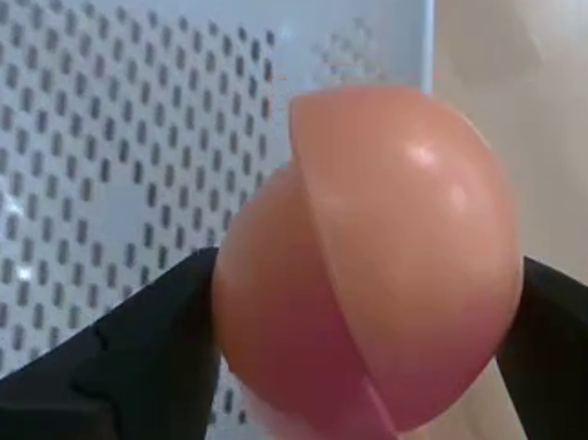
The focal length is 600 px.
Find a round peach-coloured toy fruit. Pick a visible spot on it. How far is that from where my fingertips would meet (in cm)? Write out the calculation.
Where the fingertips would meet: at (370, 276), depth ≈ 10.9 cm
Round peach-coloured toy fruit: at (366, 272), depth ≈ 7.6 cm
Ahead = object depth − fingertip depth = 7.6 − 10.9 = -3.3 cm
Right of the fingertips ≈ -0.4 cm
Down from the fingertips ≈ -0.6 cm
Distance = √(ahead² + right² + down²) = √((-3.3)² + (-0.4)² + (-0.6)²) = 3.4 cm
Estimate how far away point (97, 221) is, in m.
0.20
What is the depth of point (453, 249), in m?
0.08
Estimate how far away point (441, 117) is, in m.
0.09
